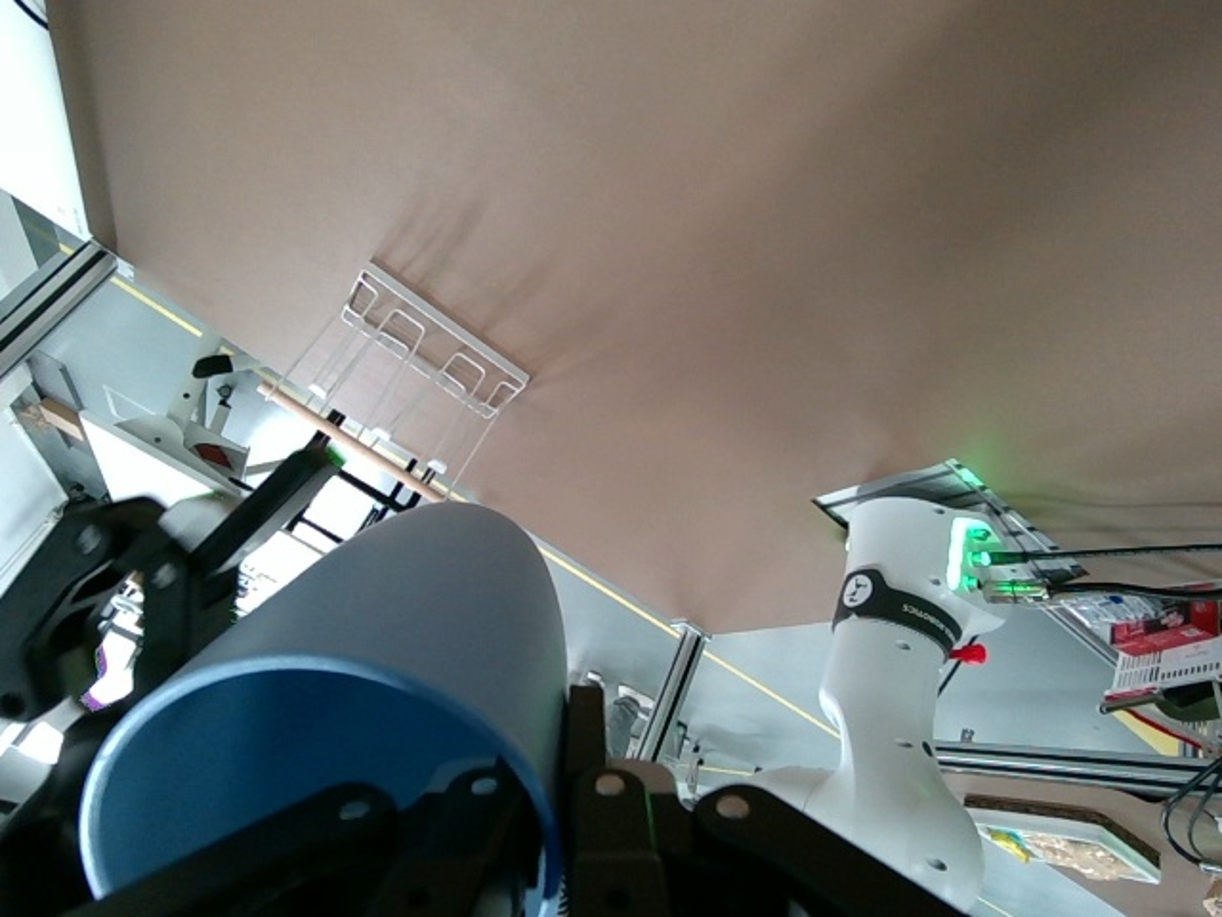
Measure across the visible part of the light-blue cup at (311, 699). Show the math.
True span: about 7.0 cm
Edge pixels: (144, 699), (562, 701)
Span in pixels = sqrt((562 - 144)^2 + (701 - 699)^2) = 418 px
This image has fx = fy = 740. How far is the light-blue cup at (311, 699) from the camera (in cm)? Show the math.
Depth = focal length * true span / span in pixels = 740 * 7.0 / 418 = 12.4 cm
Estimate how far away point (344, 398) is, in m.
1.13
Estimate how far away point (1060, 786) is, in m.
1.33
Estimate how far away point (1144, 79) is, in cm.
40.1
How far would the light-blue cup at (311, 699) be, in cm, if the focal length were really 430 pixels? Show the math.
Depth = focal length * true span / span in pixels = 430 * 7.0 / 418 = 7.2 cm
